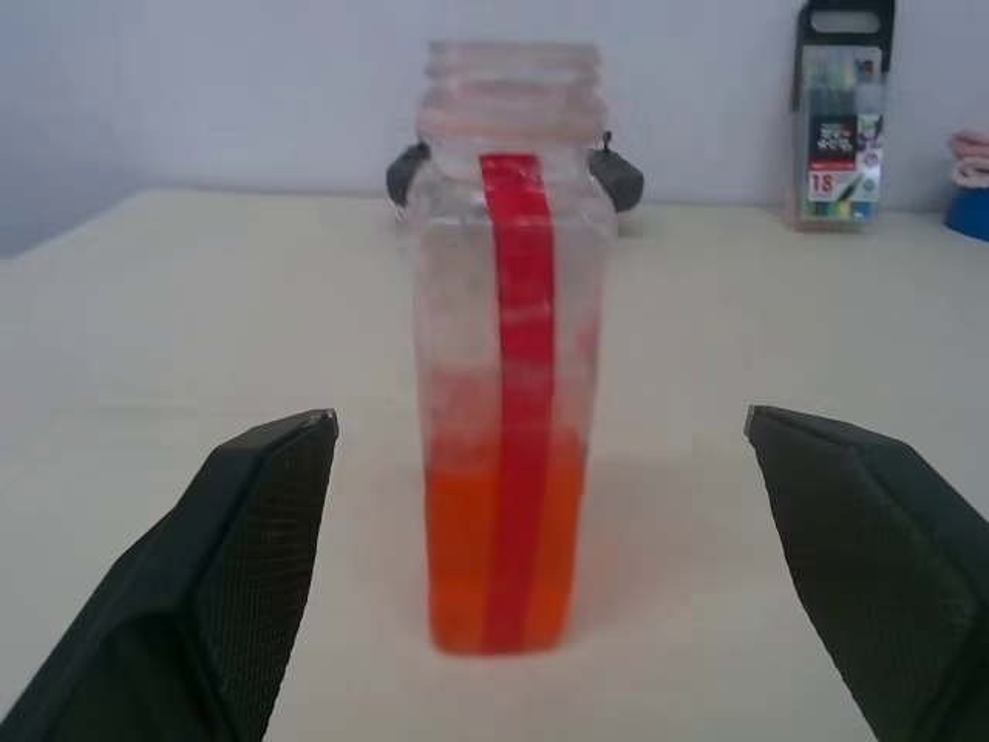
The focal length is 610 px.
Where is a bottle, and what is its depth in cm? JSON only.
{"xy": [510, 217], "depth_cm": 12.2}
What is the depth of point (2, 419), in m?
0.276
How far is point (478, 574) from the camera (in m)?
0.162
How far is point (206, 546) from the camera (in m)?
0.062
